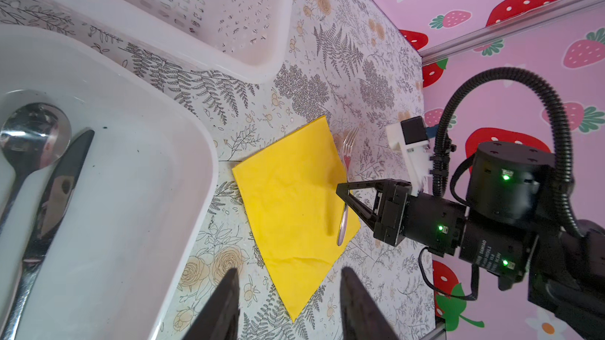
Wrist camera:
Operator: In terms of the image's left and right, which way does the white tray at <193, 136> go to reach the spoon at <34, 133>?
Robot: left
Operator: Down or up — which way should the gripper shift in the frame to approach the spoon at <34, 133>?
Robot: up
